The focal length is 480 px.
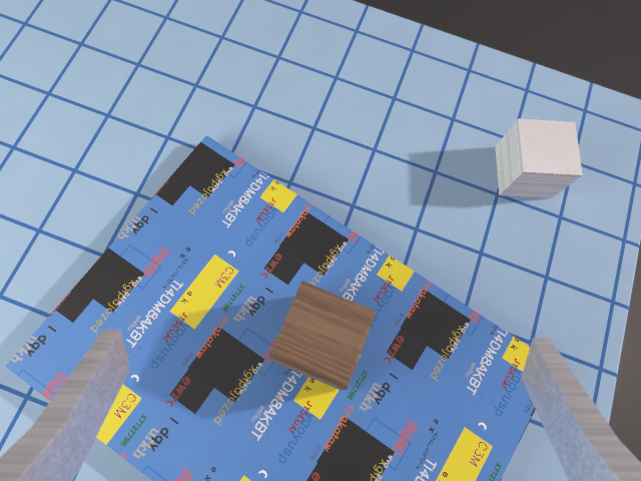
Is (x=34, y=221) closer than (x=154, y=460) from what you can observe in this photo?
No

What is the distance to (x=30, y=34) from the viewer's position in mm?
318

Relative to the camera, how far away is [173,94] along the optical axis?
1.017 feet

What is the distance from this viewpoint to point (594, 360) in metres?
0.272

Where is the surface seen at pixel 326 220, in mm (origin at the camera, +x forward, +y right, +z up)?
(278, 3, 11)

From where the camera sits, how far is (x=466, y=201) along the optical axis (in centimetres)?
29.7

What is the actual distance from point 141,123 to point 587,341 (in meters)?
0.297

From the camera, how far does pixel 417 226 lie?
29.1cm

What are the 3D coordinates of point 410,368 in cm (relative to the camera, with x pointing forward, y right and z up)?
(25.5, 4.8, -6.8)

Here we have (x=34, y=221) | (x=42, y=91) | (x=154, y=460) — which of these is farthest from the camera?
(x=42, y=91)

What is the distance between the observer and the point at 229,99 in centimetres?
31.1

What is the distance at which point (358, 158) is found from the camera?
30.3 cm

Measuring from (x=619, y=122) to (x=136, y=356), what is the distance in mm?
333

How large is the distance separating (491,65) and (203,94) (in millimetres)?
194

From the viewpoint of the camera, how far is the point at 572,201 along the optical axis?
30.1 centimetres

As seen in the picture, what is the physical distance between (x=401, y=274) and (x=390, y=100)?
0.393ft

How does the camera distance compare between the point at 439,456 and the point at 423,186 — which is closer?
the point at 439,456
